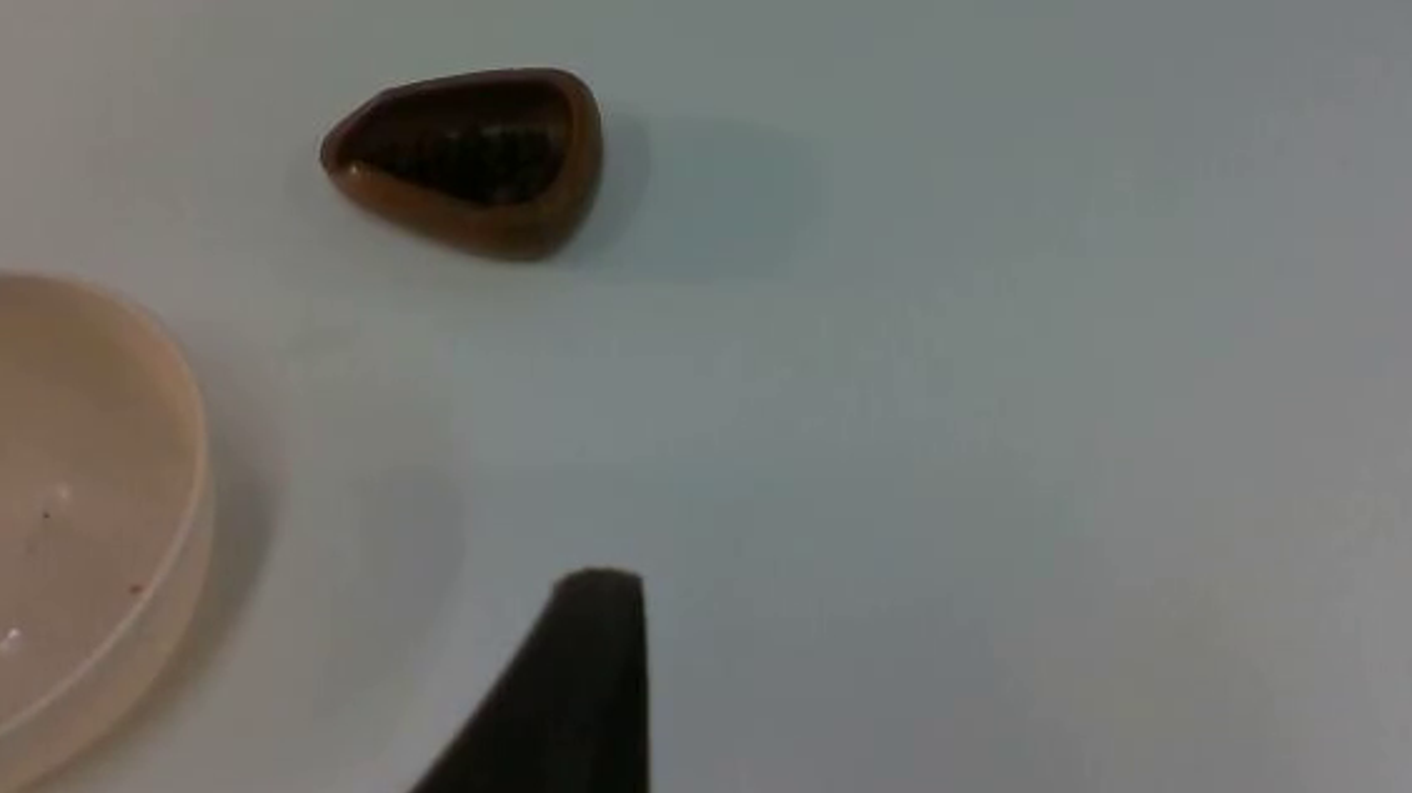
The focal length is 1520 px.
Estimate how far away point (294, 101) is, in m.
0.560
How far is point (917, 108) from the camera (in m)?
0.546
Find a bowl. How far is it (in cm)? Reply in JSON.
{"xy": [58, 424], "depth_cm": 44.9}
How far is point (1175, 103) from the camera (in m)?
0.544
